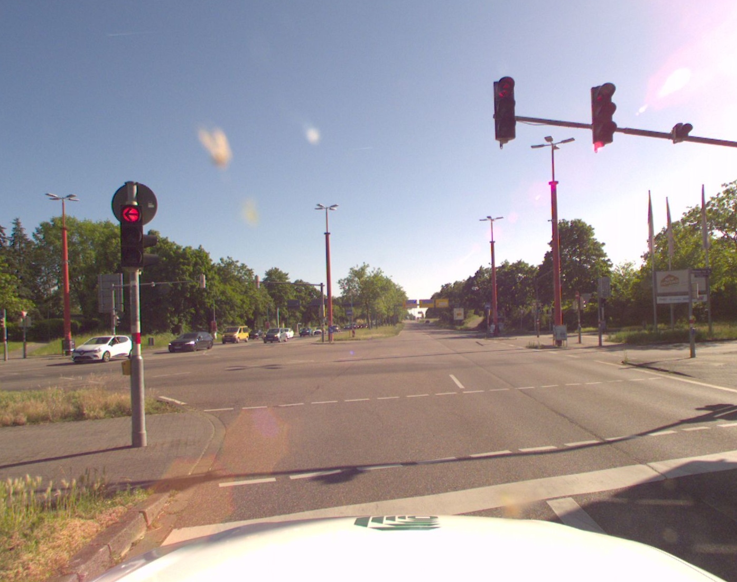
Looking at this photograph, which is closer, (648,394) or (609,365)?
(648,394)

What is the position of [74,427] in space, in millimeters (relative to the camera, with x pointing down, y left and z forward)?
(2201, 4740, 8392)

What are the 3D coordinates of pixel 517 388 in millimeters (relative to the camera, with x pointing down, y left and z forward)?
(2270, -3508, 11704)

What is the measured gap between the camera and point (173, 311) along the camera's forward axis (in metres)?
69.0

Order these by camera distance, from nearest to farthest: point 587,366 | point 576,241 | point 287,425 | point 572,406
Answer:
1. point 287,425
2. point 572,406
3. point 587,366
4. point 576,241

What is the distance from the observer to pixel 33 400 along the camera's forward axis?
10221 millimetres

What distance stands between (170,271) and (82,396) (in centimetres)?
5826

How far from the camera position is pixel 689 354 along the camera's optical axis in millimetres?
20998

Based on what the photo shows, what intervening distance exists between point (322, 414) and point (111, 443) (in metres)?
3.32

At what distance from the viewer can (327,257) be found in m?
48.7

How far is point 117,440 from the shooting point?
23.9 ft

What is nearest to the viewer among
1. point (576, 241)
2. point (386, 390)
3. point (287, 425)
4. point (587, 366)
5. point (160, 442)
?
point (160, 442)

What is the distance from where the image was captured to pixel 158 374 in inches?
707

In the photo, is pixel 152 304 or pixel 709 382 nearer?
pixel 709 382

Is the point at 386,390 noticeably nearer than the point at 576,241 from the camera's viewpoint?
Yes

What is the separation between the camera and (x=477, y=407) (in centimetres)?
938

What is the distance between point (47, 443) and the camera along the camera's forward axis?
7.28 m

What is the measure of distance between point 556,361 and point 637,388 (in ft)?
25.4

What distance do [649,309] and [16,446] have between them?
70.8m

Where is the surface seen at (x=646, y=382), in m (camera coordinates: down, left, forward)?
(2.26, -6.93, 12.33)

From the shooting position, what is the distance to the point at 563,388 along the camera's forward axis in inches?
460

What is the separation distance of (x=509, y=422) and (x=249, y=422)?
4.19 m

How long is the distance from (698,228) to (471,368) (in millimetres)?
29552
